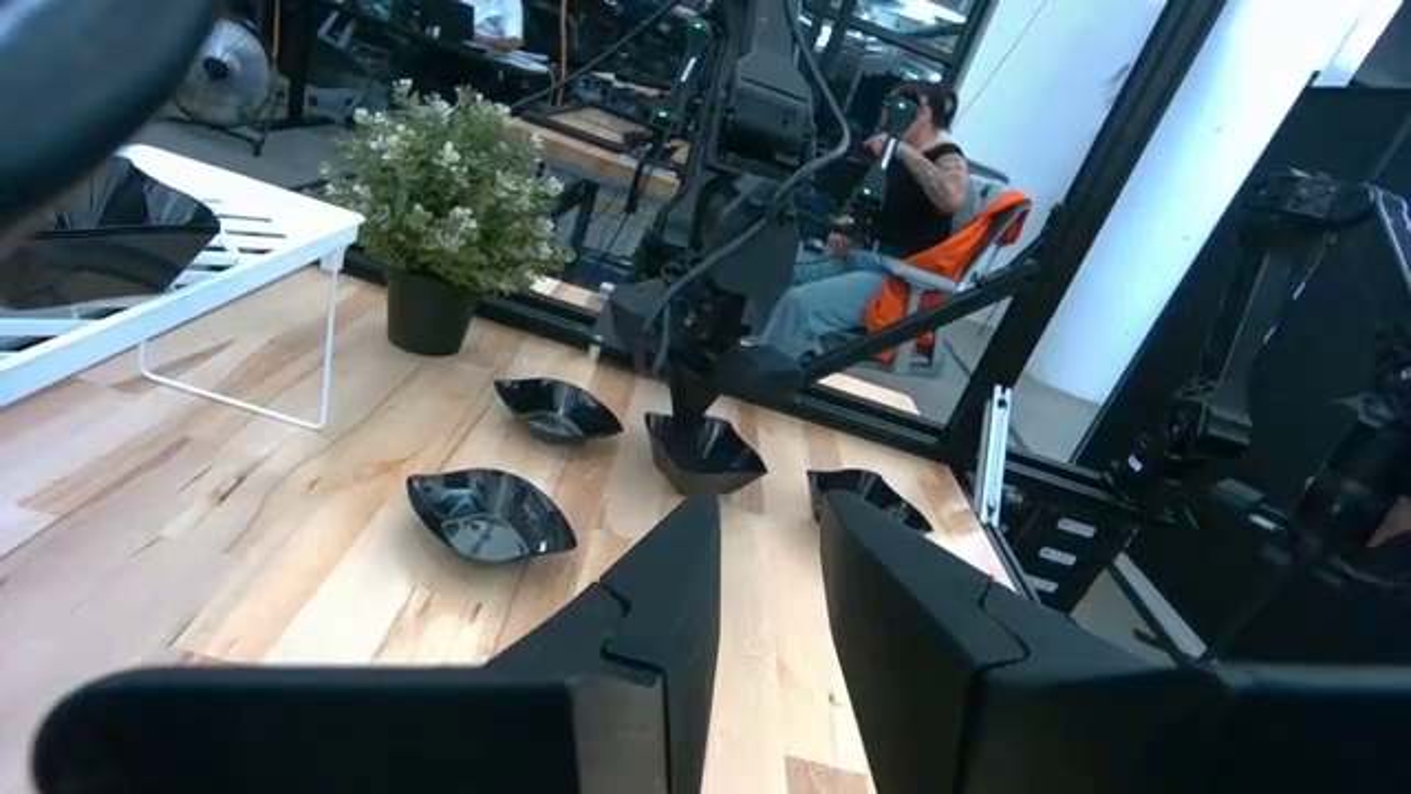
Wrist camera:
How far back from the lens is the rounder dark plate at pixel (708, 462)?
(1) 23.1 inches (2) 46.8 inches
1

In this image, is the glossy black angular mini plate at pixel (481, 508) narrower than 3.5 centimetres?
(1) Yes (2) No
2

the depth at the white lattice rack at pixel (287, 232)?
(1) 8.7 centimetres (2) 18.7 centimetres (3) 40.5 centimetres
3

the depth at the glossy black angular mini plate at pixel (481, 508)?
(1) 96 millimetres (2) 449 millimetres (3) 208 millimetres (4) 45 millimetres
2

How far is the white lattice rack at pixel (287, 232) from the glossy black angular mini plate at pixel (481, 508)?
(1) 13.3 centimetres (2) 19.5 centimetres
2

